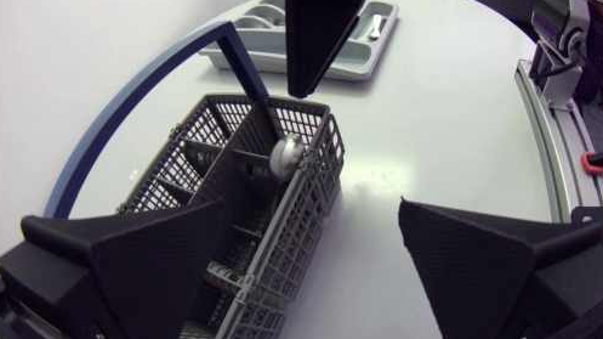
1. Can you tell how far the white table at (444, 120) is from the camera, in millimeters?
approximately 337 mm
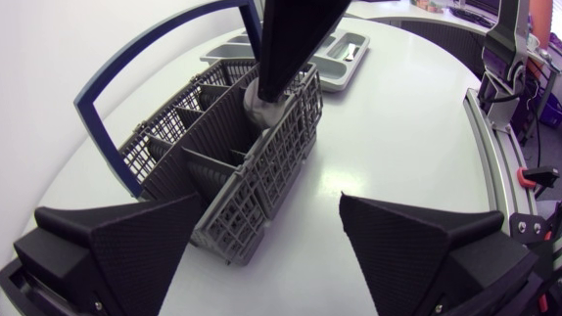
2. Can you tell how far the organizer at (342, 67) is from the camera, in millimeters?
approximately 405 mm
